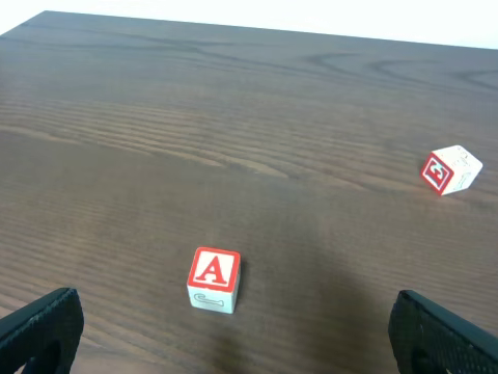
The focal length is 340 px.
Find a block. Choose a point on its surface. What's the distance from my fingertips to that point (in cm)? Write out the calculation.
Where the fingertips would meet: at (229, 307), depth ≈ 9.5 cm
Block: at (213, 285), depth ≈ 21.2 cm
Forward = object depth − fingertip depth = 21.2 − 9.5 = 11.7 cm
Right of the fingertips ≈ -1.1 cm
Down from the fingertips ≈ 2.7 cm
Straight-line distance = √(forward² + right² + down²) = √(11.7² + (-1.1)² + 2.7²) = 12.1 cm
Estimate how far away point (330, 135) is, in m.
0.363
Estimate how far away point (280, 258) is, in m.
0.260
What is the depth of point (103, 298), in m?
0.238
